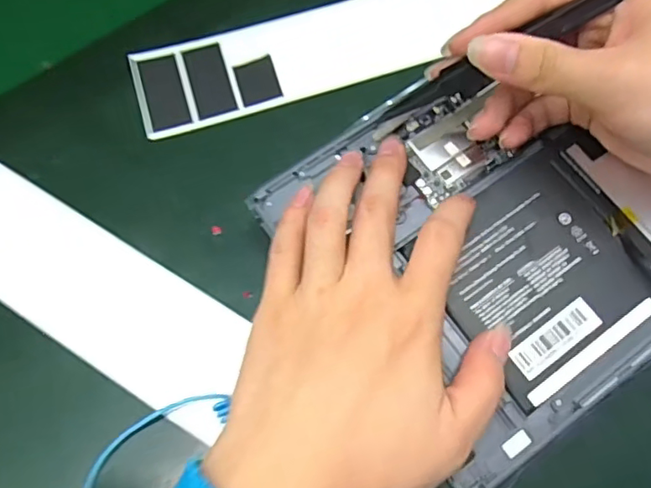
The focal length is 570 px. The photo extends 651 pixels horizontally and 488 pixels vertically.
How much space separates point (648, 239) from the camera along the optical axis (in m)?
0.262

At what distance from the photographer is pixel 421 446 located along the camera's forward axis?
0.207 metres

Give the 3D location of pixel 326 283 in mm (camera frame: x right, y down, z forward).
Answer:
(1, 16, 236)

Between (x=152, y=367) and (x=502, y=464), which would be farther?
(x=152, y=367)

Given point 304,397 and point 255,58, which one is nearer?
point 304,397

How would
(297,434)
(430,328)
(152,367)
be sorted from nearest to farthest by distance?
(297,434), (430,328), (152,367)

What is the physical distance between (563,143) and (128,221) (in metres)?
0.228

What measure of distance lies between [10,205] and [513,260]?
0.266m

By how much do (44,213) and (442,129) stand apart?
0.219 m

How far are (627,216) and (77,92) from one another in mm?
303

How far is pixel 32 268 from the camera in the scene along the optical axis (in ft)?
1.005

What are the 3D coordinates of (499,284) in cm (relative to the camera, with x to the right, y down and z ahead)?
(8.0, 1.9, 26.0)

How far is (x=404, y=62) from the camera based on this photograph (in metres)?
0.317

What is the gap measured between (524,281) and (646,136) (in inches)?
3.16

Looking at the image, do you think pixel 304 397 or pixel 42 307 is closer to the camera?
pixel 304 397

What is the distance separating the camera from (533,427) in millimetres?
242

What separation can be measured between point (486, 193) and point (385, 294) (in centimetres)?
8.2

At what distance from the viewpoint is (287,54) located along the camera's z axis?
333 mm

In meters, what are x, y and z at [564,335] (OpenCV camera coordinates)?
(0.106, 0.041, 0.250)

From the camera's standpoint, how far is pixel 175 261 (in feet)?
0.981

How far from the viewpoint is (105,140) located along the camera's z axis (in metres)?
0.324

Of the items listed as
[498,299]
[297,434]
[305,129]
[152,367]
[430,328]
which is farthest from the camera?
[305,129]

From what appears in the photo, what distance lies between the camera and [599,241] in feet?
0.862
